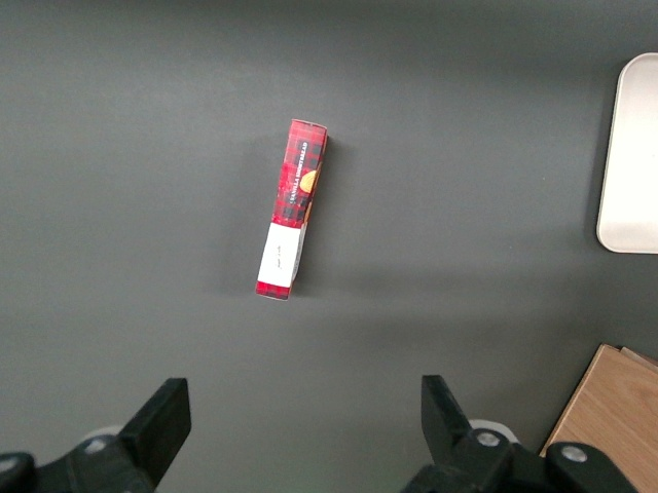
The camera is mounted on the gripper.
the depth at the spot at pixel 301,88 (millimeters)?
521 mm

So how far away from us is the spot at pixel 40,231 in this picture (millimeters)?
547 mm

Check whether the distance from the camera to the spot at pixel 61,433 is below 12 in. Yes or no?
no

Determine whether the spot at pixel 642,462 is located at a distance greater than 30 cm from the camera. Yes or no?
yes

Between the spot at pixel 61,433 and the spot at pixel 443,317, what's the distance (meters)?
0.61 m

